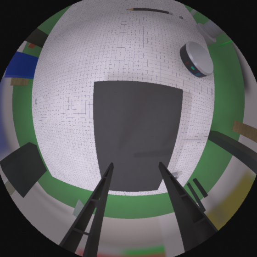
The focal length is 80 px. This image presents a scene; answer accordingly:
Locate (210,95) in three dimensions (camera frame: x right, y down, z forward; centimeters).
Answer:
(21.2, -8.6, 13.1)

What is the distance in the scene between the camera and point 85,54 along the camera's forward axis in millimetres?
110

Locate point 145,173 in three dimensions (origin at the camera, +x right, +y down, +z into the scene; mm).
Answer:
(32, 85, 142)

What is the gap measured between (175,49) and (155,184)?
0.301m

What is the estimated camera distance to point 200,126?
6.11 inches

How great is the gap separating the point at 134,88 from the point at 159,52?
11.2 cm

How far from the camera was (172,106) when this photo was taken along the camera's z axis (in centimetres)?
10.8

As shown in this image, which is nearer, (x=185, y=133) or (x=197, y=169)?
(x=185, y=133)

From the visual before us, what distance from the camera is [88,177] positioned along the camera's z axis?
197 mm

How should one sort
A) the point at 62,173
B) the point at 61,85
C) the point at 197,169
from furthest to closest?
the point at 197,169 → the point at 62,173 → the point at 61,85

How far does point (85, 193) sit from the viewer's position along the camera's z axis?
1.556 metres

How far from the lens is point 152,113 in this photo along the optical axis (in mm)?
111

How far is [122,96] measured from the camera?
0.104 metres

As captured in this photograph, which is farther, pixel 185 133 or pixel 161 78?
pixel 185 133

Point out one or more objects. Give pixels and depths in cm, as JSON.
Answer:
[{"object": "can", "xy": [193, 63], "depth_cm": 8.8}, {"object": "nut", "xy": [175, 175], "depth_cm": 18.1}, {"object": "box", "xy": [135, 131], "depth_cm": 11.8}]

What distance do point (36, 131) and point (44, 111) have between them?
0.101 metres

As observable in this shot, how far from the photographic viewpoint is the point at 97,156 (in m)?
0.130

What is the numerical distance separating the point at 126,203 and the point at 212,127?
8.896 ft
